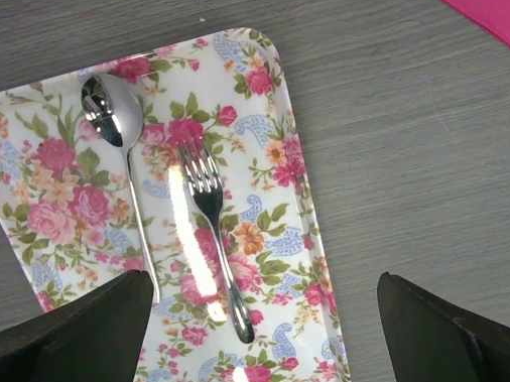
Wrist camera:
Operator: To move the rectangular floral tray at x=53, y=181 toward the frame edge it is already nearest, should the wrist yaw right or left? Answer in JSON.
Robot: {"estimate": "right"}
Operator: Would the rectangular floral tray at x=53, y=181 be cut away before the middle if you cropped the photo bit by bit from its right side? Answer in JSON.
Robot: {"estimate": "no"}
